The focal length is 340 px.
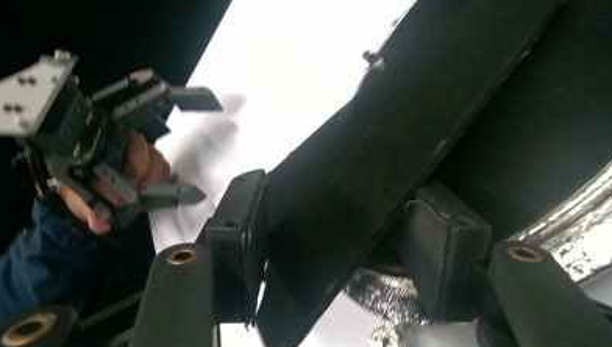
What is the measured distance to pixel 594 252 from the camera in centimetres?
8.3

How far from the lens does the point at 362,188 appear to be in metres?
0.09

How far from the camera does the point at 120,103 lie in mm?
276

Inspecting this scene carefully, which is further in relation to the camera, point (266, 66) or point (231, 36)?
point (231, 36)

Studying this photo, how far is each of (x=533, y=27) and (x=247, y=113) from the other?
217 millimetres

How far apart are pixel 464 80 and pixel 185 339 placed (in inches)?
3.51

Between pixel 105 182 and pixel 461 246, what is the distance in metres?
0.25

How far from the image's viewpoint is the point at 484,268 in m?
0.07

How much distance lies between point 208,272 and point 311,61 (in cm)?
19.4

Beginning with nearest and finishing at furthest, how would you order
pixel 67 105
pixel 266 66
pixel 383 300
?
1. pixel 383 300
2. pixel 67 105
3. pixel 266 66

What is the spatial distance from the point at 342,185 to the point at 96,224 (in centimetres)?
25.9

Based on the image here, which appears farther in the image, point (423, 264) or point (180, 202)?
point (180, 202)

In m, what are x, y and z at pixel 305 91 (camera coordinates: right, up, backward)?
(-0.001, 0.053, -0.220)

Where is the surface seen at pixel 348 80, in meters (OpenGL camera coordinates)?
(0.024, 0.052, -0.189)

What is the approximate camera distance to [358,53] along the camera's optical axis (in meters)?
0.19

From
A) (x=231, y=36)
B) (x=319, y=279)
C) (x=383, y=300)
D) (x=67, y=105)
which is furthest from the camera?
(x=231, y=36)

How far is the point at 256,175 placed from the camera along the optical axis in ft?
0.31

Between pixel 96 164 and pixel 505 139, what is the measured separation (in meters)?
0.26

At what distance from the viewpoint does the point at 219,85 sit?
1.169ft

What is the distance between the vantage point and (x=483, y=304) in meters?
0.06

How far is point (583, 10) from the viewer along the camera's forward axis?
0.09 meters

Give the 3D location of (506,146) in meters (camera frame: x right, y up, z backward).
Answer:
(0.060, 0.008, -0.101)

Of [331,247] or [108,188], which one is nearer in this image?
[331,247]
